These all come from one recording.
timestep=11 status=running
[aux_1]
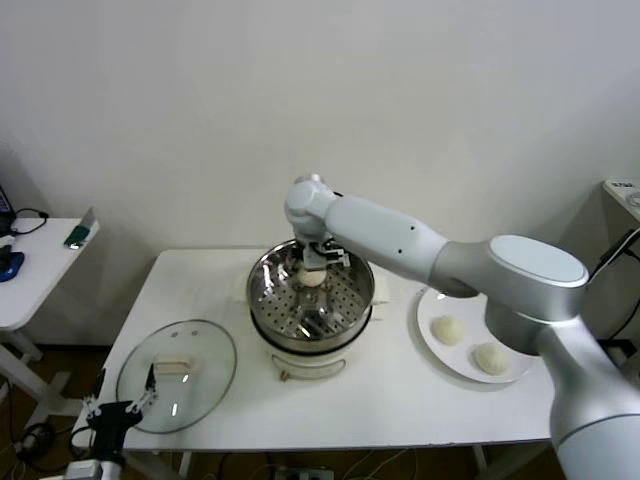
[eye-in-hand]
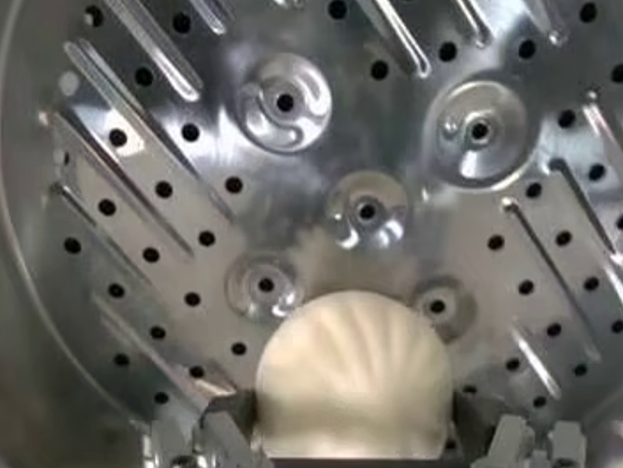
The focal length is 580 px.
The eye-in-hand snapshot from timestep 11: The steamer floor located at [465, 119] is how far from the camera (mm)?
213 mm
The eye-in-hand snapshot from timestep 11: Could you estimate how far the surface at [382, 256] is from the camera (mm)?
234 mm
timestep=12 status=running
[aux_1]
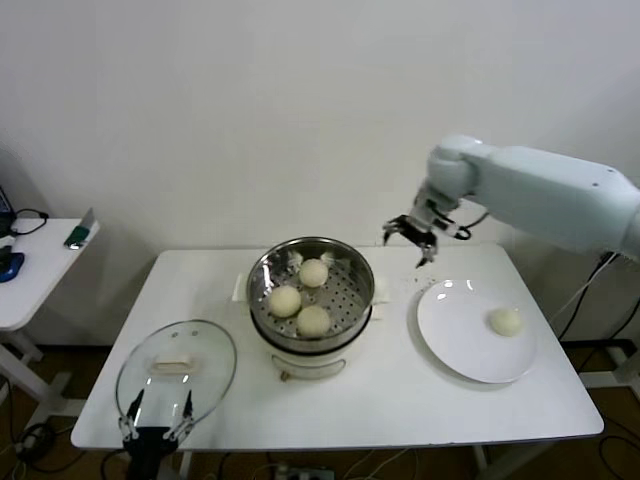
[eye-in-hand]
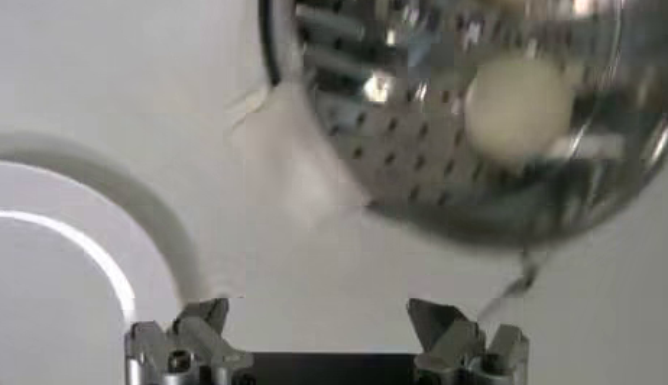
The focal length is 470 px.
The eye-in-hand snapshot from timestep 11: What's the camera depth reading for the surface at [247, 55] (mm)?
208 mm
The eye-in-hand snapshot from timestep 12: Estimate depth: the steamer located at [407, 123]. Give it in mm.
346 mm
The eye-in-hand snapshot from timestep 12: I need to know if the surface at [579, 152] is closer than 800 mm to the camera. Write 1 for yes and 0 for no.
1
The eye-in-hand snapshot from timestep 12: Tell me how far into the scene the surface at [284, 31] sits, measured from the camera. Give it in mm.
281 mm
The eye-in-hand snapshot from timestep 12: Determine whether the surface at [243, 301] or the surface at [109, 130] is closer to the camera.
the surface at [109, 130]
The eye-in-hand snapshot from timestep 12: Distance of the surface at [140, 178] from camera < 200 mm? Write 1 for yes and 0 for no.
0
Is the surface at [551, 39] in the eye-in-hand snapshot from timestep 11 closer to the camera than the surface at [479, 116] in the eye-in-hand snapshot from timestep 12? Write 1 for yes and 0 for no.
1
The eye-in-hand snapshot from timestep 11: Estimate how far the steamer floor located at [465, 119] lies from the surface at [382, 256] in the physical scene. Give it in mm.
62 mm
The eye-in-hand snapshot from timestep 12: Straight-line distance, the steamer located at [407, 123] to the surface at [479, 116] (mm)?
52 mm
